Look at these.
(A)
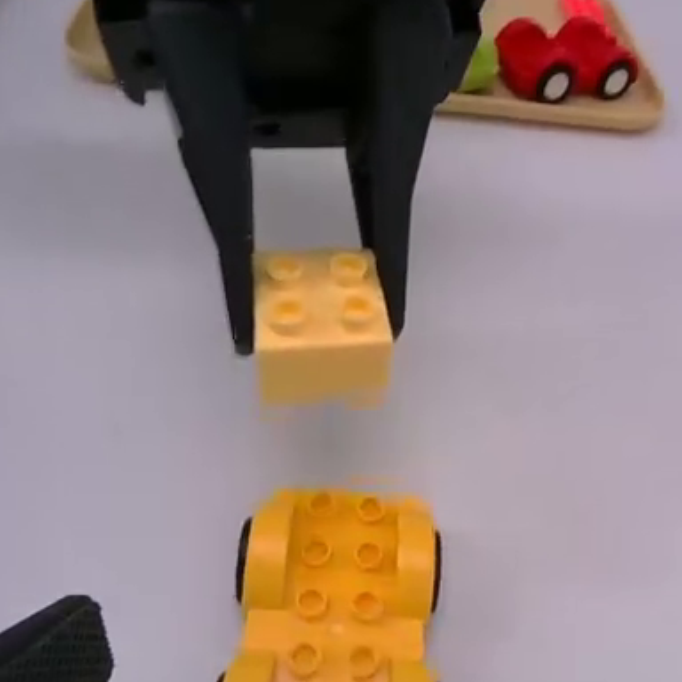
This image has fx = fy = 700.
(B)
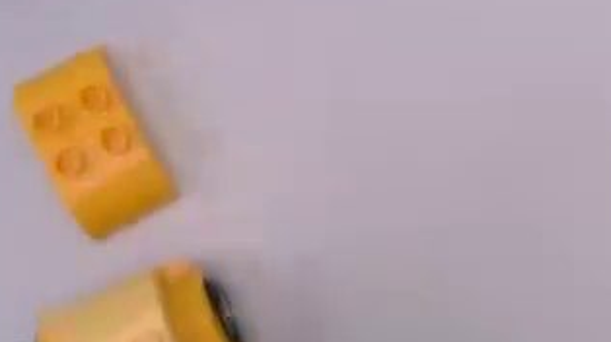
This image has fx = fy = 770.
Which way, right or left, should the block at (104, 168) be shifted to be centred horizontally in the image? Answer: right
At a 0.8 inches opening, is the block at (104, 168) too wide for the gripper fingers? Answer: yes
